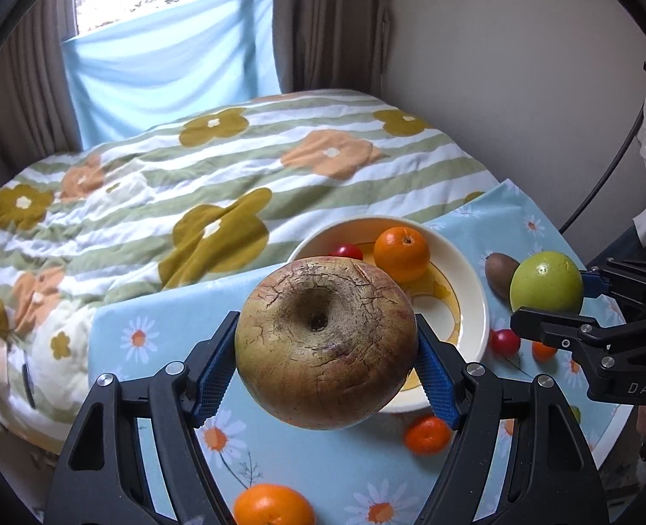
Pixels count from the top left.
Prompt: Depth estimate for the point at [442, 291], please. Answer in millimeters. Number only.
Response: 260

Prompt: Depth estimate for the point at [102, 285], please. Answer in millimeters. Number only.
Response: 459

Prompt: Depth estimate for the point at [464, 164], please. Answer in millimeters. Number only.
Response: 677

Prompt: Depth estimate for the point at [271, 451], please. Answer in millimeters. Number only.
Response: 175

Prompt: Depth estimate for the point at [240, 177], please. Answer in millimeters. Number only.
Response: 654

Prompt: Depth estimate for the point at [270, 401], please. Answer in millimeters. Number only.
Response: 74

